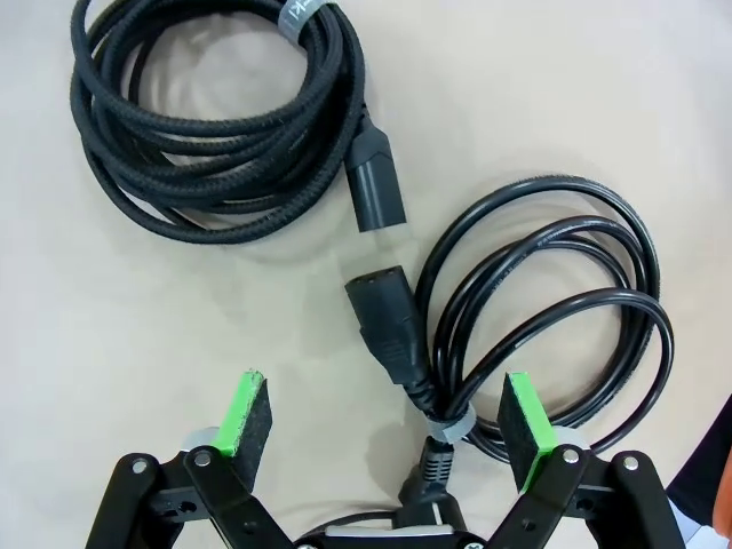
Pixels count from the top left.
What's the minimum gripper opening that fits around the black plug? Reply in plain English.
Answer: Probably around 0.023 m.
